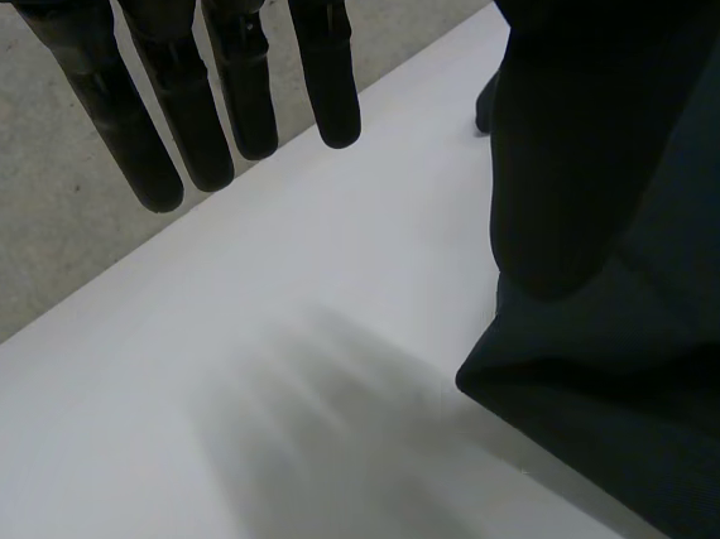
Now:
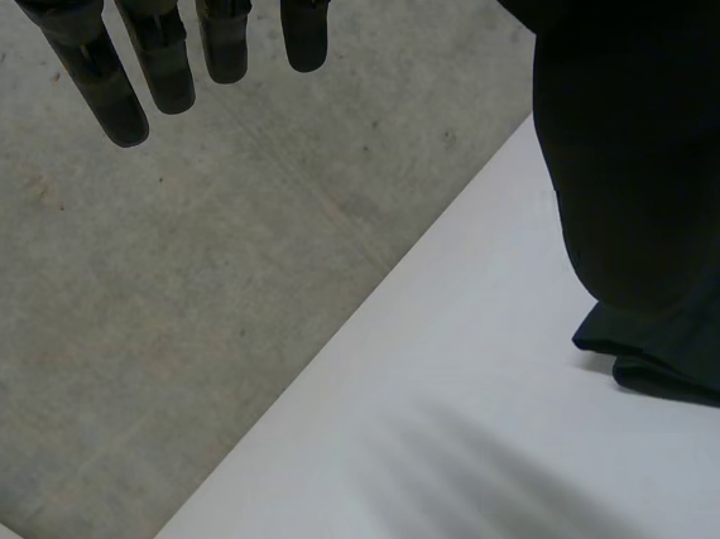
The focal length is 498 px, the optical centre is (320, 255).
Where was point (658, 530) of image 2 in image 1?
[436, 371]
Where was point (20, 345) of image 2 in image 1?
out of view
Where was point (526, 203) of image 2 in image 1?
[401, 114]
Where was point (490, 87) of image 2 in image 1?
[396, 5]
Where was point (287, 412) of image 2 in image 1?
[111, 281]
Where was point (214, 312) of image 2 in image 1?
[45, 156]
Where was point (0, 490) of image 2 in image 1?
out of view
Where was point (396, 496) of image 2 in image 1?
[200, 352]
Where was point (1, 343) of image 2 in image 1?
out of view
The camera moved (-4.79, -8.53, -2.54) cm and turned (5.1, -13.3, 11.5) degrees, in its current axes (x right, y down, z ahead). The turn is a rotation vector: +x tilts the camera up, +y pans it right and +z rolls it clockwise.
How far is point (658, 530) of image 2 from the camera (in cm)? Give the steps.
In image 1: (436, 371)
Lens distortion: small
Corrected for the turn = (436, 371) rotated by (-5.1, 13.3, -11.5) degrees = (600, 391)
Shift in y = 391 - 530 = -139 px
Pixels from centre = 391 - 255 = 136 px
Depth = (focal length × move down - pixels from centre × move ahead) / shift = (498 × (-8.53) - 136 × (-2.54)) / (-139) = (-4247.94 - (-345.44)) / (-139) = -3902.5 / (-139) = 28.1 cm
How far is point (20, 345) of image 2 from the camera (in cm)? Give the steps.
In image 1: out of view, so can't triangulate
Depth by eye ≈ 60.2 cm
